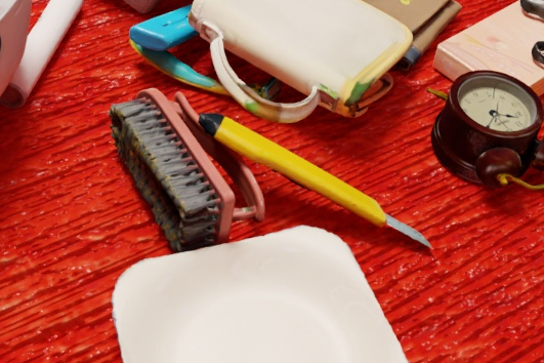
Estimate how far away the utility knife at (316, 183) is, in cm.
67.3
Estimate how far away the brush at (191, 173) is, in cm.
67.5
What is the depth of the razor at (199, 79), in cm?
77.7
